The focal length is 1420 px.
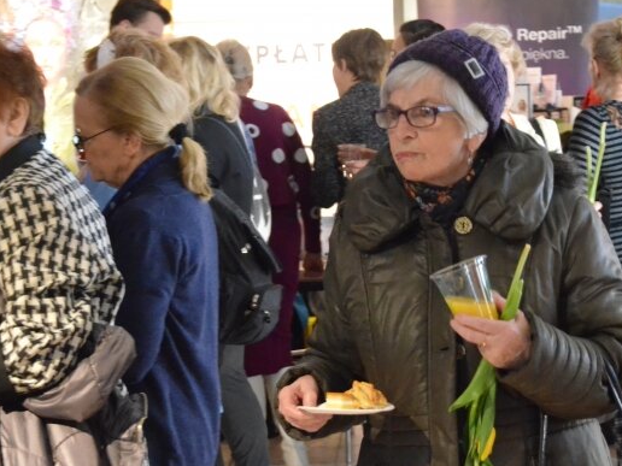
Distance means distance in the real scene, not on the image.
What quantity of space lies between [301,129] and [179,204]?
194 inches

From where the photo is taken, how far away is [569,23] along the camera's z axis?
8924mm

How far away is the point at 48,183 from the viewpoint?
279 cm

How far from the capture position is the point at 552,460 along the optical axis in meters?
2.53

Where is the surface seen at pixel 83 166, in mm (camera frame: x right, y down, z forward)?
(-745, -218, 4620)

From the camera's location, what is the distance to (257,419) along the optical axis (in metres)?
5.27

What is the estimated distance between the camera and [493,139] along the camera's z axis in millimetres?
2696

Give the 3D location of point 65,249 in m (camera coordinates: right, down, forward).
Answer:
(-0.48, 0.03, 2.74)

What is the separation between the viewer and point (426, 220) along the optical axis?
2609 mm

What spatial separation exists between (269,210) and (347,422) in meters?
3.30

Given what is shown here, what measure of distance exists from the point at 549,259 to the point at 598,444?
0.37m

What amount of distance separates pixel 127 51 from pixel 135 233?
125 centimetres

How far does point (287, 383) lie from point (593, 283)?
61 centimetres

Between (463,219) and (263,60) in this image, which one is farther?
(263,60)

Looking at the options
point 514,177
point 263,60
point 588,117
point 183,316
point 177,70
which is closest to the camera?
point 514,177

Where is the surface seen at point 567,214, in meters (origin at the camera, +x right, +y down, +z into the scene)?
(0.46, -0.03, 2.57)

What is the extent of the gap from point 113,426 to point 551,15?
661 centimetres

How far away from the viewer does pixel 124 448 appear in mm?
2877

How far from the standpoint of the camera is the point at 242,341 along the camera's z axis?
14.0 feet

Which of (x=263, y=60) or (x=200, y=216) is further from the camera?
(x=263, y=60)

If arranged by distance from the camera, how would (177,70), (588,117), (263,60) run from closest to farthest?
1. (177,70)
2. (588,117)
3. (263,60)

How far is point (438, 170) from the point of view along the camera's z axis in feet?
8.57
